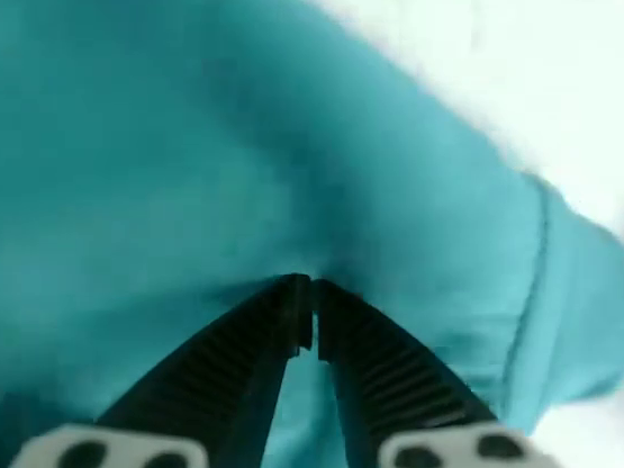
Query: Report the depth value at the point at (296, 81).
1. 2.5 in
2. 4.7 in
Result: 2. 4.7 in
Query: Find the distance between the point at (252, 302) and the point at (277, 233).
1. 0.8 in
2. 1.5 in
Result: 1. 0.8 in
Query: I want to know how far the teal fabric at (192, 152) is from the camera.
1. 4.9 in
2. 3.3 in
Result: 1. 4.9 in
